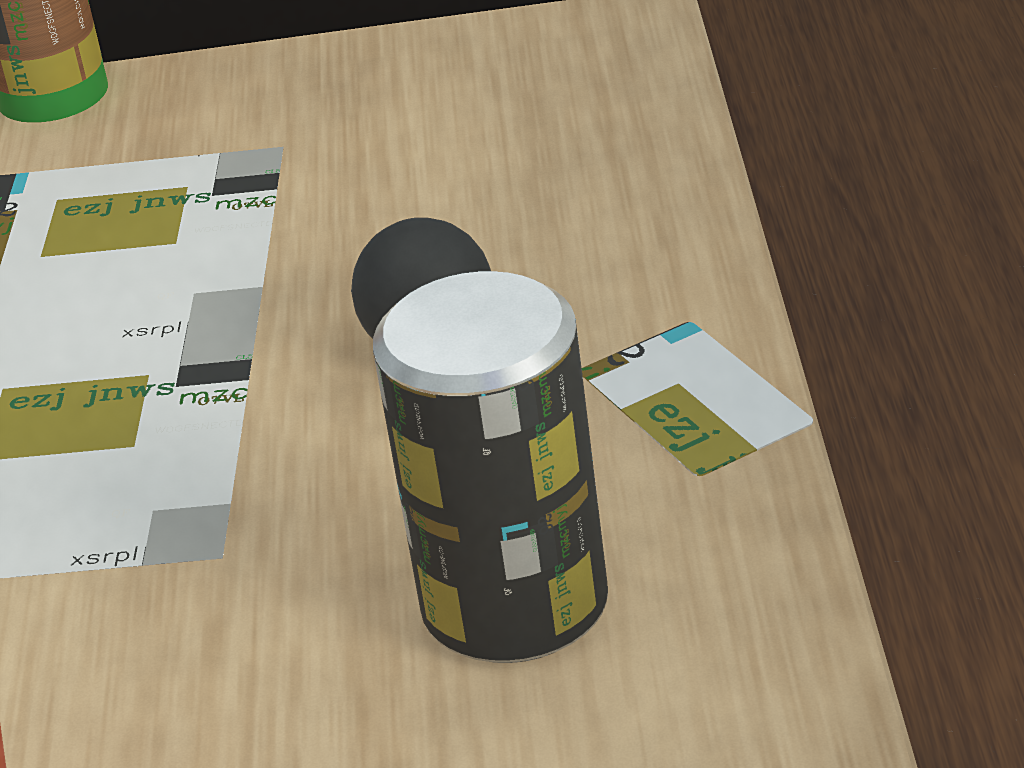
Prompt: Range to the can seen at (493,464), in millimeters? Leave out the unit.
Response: 765

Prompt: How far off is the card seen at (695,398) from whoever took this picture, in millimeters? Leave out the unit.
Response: 928

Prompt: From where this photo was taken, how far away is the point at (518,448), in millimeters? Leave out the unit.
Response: 764

